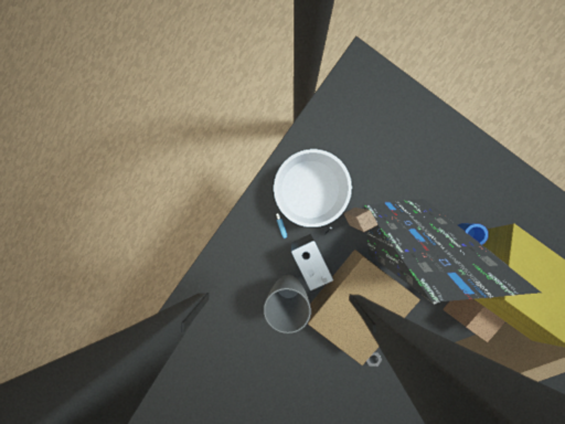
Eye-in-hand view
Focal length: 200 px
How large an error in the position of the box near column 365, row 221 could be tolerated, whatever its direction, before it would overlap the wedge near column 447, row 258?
8 millimeters
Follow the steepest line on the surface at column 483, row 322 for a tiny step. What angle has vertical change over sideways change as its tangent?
0 degrees
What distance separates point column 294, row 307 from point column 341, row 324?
81 millimeters
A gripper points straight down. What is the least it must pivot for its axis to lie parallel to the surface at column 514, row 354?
0 degrees
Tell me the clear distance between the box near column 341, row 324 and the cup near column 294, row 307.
21 millimeters
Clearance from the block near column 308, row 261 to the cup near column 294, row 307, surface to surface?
9 millimeters
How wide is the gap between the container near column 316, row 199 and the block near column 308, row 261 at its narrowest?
20 millimeters
